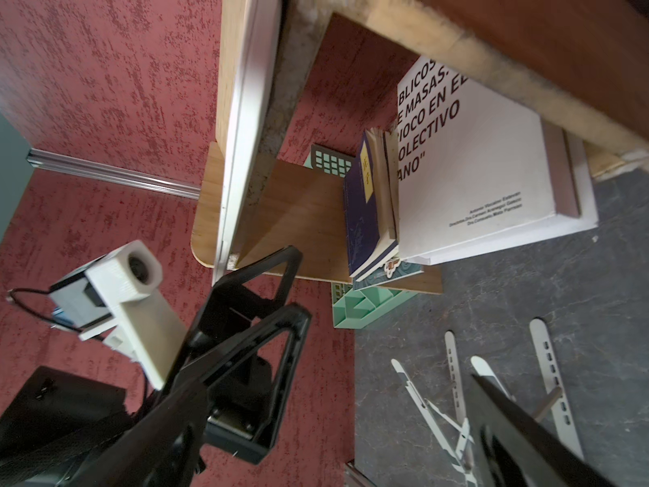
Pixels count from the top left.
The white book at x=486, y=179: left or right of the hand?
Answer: Right
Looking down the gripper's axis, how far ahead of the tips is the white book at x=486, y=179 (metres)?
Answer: 0.144 m
